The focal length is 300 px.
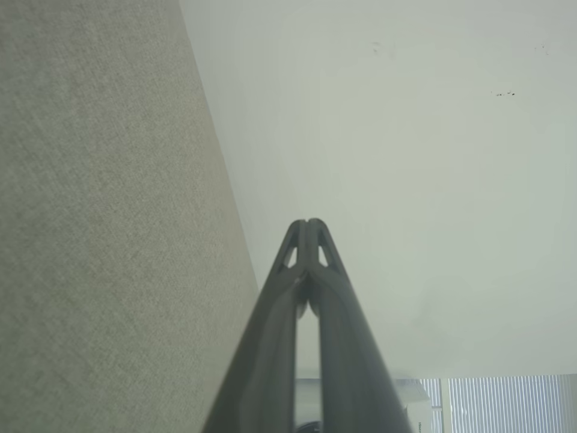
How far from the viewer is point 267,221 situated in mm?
766

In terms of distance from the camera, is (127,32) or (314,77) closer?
(127,32)

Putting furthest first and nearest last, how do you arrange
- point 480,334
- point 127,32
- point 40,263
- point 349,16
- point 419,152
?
point 480,334 > point 419,152 > point 349,16 > point 127,32 > point 40,263

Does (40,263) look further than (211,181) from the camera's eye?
No

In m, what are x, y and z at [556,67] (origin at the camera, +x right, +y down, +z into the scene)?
(0.491, -0.274, 0.469)

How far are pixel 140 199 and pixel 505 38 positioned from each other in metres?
0.615

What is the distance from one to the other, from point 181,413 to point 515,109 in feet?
2.332

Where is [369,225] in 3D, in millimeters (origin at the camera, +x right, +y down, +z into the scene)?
(207, 22, 741)

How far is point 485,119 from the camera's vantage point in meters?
0.546

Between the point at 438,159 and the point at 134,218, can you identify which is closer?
the point at 134,218

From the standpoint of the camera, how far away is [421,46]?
48.6 centimetres

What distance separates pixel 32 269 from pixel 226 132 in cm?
51.5

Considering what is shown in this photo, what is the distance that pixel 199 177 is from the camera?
1.027 ft

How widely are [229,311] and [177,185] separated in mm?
179

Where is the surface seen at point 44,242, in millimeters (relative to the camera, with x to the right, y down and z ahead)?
(-121, 13, 156)

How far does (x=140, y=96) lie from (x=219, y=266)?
0.194 meters

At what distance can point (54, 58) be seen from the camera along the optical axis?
161mm

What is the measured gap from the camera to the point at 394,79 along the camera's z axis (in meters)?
0.524

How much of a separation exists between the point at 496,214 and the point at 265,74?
0.627m

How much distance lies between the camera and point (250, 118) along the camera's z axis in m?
0.603

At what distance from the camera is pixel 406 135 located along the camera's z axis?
1.926 ft

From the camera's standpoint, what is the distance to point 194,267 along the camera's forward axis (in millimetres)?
294

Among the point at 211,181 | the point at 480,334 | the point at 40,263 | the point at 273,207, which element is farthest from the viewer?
the point at 480,334
